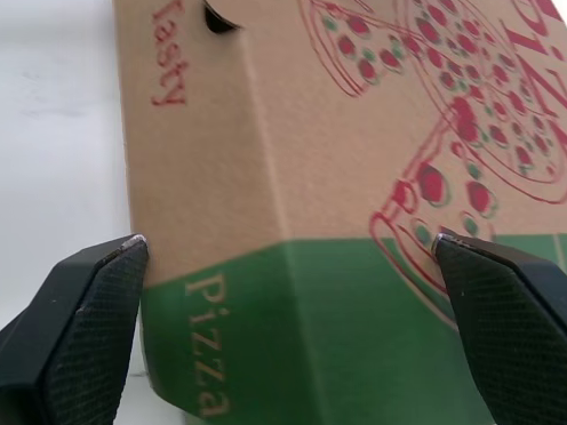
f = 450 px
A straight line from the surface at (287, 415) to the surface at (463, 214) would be 7 cm long.
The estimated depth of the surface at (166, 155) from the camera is 11 cm.
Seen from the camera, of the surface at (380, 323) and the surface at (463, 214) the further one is the surface at (463, 214).
